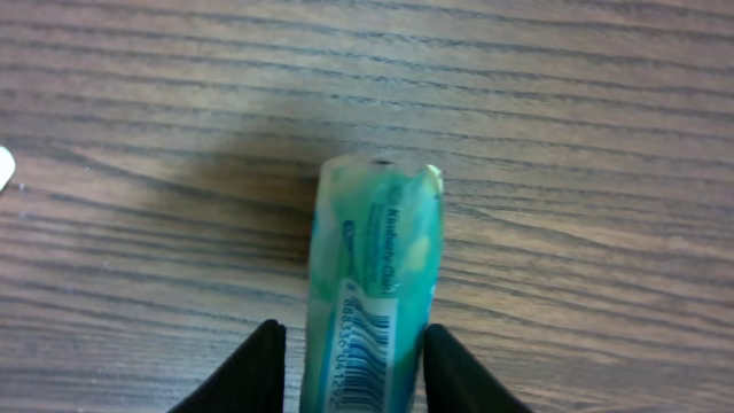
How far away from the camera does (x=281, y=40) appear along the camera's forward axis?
0.399ft

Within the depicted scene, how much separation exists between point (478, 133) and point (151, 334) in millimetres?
133

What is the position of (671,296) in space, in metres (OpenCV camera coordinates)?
(0.129, 0.038, 0.154)

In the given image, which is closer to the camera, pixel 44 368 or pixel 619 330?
pixel 44 368

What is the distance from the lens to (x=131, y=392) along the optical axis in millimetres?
125

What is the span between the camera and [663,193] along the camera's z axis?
0.149m

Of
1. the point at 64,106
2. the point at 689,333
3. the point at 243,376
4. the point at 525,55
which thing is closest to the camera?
the point at 243,376

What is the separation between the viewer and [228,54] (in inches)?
4.70

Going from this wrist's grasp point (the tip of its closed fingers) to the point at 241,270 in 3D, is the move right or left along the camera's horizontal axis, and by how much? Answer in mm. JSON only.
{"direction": "left", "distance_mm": 42}

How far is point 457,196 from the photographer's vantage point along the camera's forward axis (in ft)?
0.445

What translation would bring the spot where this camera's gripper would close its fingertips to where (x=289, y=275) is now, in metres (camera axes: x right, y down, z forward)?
(-0.026, -0.010, 0.035)

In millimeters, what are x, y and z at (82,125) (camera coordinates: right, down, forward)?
(-88, -25, 115)

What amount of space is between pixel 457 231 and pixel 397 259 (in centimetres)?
6.2

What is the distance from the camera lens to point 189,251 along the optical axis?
0.405 ft

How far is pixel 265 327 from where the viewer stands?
0.288ft

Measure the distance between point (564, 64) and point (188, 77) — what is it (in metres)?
0.133

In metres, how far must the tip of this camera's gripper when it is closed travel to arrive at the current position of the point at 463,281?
0.059

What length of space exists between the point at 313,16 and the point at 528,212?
4.10 inches

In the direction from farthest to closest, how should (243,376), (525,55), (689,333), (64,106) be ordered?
1. (689,333)
2. (525,55)
3. (64,106)
4. (243,376)

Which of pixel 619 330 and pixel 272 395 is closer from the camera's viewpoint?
pixel 272 395

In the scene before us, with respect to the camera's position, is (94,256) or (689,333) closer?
(94,256)

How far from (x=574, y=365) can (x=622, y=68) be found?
119 mm

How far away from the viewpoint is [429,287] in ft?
0.286

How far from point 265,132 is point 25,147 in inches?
2.85

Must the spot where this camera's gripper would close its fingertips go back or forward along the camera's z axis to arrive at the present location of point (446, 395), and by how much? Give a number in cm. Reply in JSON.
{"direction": "back", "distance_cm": 2.3}

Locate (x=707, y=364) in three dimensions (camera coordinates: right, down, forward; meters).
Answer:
(0.148, 0.069, 0.159)

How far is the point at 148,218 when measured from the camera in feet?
0.396
